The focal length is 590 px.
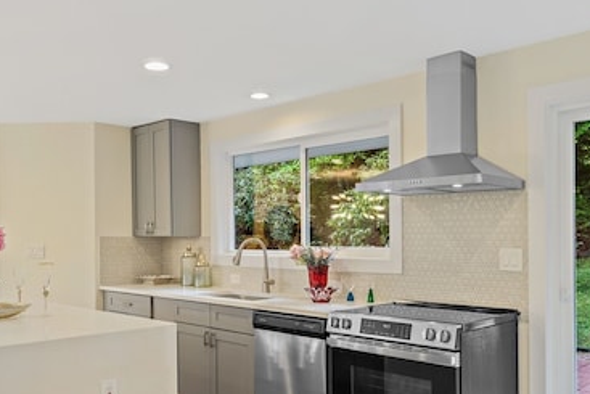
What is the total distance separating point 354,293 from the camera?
3.98 m

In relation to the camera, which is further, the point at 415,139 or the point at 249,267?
the point at 249,267

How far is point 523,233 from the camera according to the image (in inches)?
126

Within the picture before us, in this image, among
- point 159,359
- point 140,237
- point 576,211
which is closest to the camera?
point 159,359

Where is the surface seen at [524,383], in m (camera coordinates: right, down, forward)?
(1.23, 1.00, 3.13)

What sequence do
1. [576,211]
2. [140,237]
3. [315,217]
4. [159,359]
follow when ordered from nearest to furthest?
[159,359], [576,211], [315,217], [140,237]

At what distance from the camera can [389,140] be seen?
386cm

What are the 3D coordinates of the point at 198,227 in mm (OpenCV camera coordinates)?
(-861, 278, 5224)

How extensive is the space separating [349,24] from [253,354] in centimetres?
208

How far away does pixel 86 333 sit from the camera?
8.12 feet

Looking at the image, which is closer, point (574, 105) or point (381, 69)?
point (574, 105)

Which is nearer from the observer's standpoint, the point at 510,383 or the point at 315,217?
the point at 510,383

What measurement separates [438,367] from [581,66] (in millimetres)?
1679

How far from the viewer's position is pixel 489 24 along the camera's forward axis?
117 inches

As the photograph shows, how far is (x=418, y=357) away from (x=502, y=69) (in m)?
1.67

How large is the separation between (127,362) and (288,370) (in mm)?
1188

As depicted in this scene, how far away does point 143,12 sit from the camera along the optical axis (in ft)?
9.10

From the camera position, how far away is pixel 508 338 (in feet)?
10.2

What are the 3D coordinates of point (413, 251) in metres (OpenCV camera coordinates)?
(0.74, 0.34, 3.67)

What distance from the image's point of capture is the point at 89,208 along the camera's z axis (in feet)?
17.2

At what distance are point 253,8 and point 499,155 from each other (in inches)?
61.9

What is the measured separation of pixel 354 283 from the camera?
400cm

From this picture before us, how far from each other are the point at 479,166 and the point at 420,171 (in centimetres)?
30
